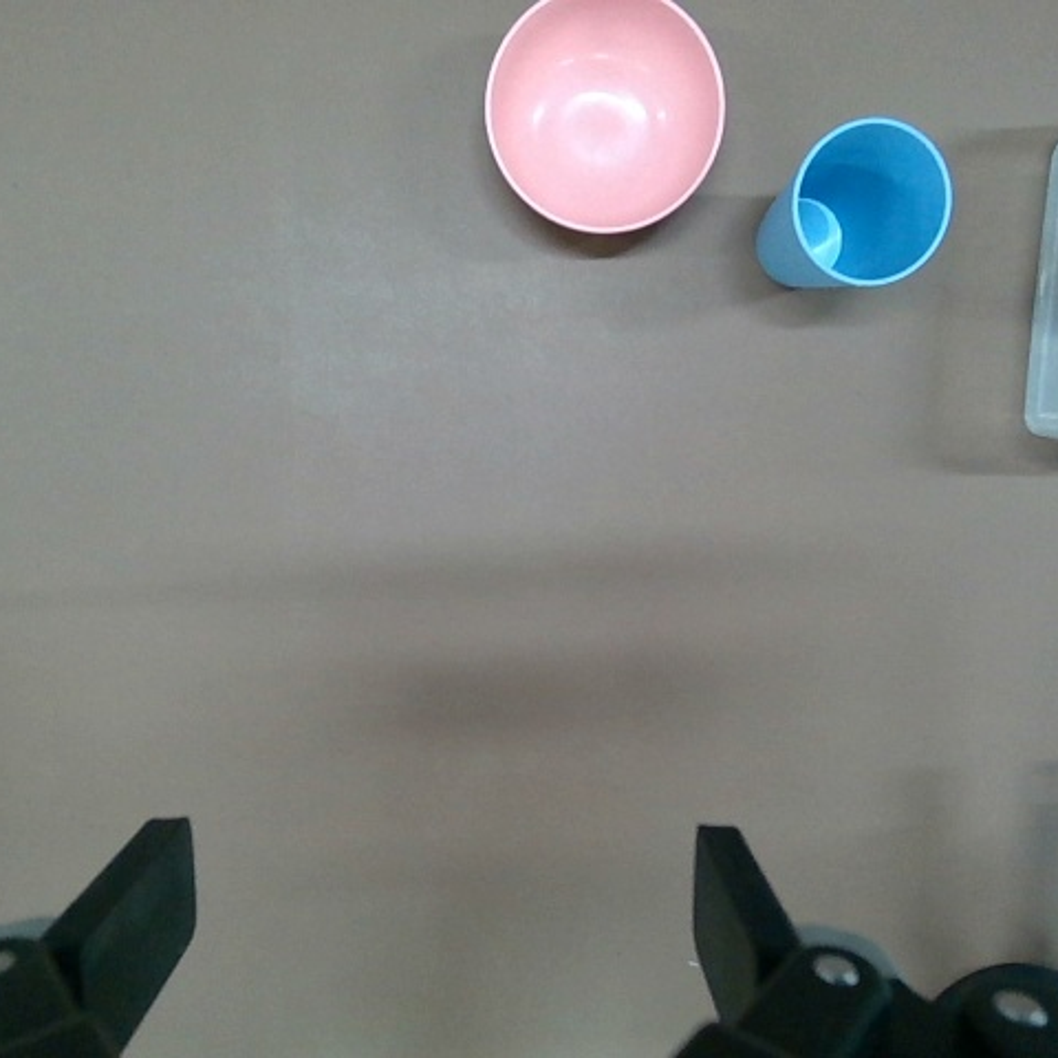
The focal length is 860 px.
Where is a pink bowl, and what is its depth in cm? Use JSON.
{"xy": [602, 109], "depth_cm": 51.4}
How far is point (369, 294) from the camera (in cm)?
54.0
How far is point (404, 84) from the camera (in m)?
0.52
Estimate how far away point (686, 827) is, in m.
0.59
